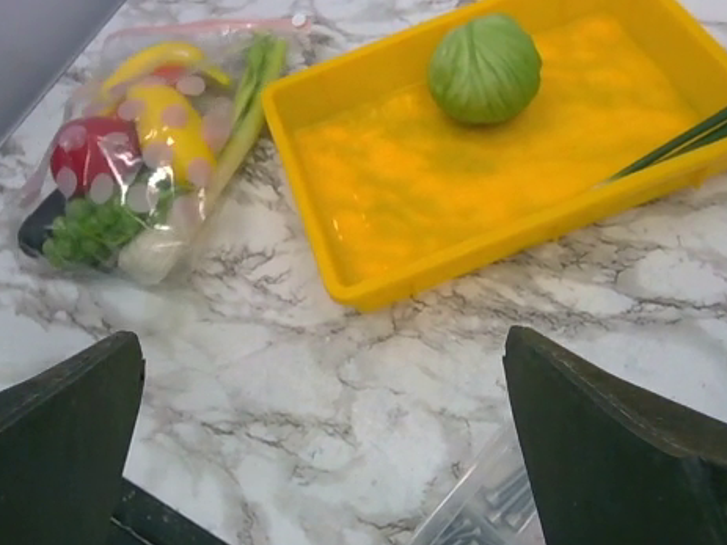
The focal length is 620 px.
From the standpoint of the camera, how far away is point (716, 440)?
80 mm

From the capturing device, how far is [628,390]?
10.2 cm

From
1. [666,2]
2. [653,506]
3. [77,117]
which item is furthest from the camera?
[77,117]

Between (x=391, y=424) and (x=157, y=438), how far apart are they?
195mm

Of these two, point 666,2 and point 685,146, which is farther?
point 666,2

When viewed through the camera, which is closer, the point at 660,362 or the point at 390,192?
the point at 660,362

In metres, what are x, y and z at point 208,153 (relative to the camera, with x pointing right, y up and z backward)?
(-0.140, 0.107, -0.548)

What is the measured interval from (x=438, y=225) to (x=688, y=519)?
48.2 cm

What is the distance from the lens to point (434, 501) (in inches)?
17.54

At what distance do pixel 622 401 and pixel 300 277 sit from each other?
46.5 cm

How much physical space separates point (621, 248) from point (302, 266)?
10.65 inches

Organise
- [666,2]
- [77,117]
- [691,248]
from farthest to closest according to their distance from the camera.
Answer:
[77,117]
[666,2]
[691,248]

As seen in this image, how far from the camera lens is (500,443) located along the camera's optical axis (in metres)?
0.455

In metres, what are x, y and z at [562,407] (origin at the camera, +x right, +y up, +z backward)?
(0.035, -0.024, -0.110)

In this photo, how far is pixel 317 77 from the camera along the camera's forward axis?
58.1 cm

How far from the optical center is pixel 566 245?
1.698 feet

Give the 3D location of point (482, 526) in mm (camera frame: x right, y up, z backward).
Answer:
(81, -174, -425)

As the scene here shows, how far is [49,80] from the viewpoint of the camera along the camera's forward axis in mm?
781

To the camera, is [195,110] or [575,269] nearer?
[575,269]

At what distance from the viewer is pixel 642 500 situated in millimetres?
81

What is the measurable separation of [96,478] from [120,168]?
1.489 ft

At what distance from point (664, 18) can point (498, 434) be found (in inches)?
15.39

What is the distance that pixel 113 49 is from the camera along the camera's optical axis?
2.435ft
